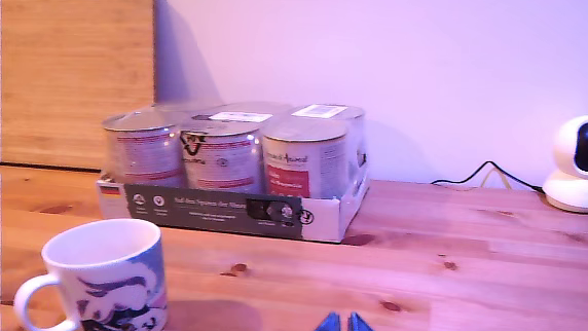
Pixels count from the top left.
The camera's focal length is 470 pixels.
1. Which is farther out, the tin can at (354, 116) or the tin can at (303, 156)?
the tin can at (354, 116)
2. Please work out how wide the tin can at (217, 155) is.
around 94 mm
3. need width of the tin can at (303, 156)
around 96 mm
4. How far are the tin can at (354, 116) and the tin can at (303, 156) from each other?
around 135 mm
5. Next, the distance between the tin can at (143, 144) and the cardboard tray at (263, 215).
around 166 mm
